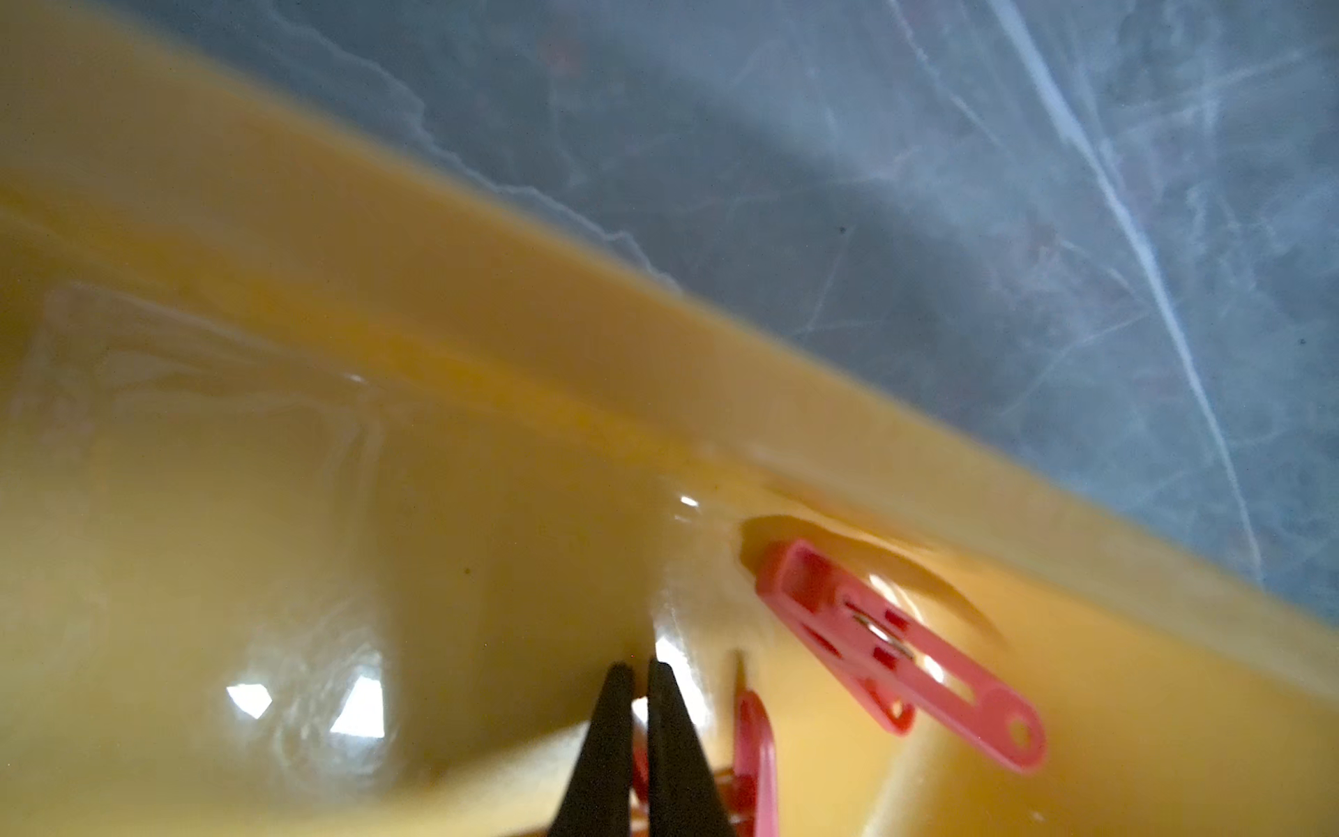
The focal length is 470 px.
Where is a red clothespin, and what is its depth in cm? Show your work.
Pixel: (867, 640)
Edge pixels: (867, 711), (926, 628)
Size in pixels = √((926 − 867)² + (711 − 628)²) = 102 px
Actual size ≈ 2.1 cm
Depth = focal length × actual size ÷ size in pixels = 470 × 2.1 ÷ 102 = 9.7 cm
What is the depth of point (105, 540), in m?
0.068
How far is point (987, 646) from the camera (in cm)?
11.5
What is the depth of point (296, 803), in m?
0.081
